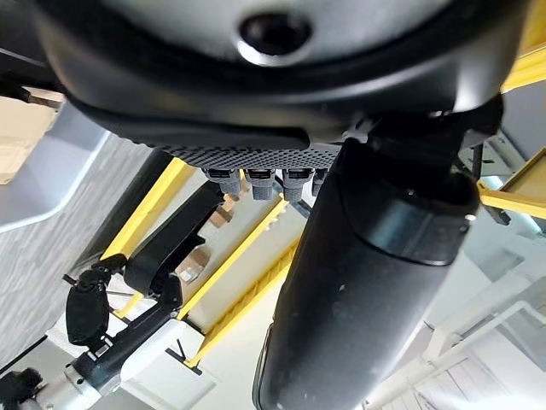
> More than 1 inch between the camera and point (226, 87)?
Yes.
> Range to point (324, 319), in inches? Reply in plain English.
The depth is 2.5 inches.
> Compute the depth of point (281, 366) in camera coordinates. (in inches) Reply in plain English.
Roughly 3.0 inches from the viewpoint.
